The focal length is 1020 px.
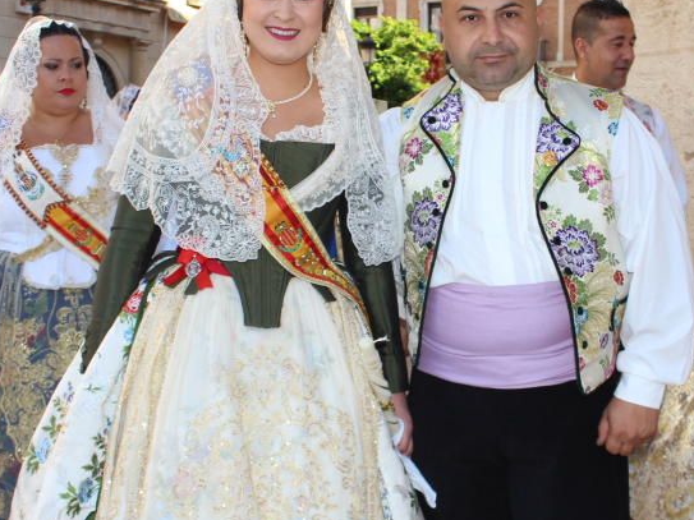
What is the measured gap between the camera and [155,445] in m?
2.09

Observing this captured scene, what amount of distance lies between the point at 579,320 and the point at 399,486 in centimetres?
53

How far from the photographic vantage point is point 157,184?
7.36 feet

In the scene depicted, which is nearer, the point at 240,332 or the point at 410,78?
the point at 240,332

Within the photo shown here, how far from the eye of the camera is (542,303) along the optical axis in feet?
7.35

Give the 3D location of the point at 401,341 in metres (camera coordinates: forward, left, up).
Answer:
(2.40, -0.13, -0.19)

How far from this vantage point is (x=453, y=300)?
7.54 feet

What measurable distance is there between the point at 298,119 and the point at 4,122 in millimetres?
1326

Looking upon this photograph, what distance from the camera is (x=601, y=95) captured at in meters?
2.33

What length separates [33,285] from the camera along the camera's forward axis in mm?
3256

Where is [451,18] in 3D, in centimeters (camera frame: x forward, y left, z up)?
(234, -24, 56)

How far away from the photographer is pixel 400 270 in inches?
97.8

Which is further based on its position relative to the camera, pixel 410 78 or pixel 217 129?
pixel 410 78

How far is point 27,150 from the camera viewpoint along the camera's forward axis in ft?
10.8

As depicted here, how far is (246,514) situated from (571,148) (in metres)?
1.04

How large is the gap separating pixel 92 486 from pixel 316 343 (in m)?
0.55

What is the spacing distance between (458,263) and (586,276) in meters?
0.29

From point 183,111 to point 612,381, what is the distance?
115 centimetres

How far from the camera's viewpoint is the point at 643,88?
4.52 m

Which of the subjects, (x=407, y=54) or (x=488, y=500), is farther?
(x=407, y=54)

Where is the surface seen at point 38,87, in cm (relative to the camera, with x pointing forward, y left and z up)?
(334, 98, 55)
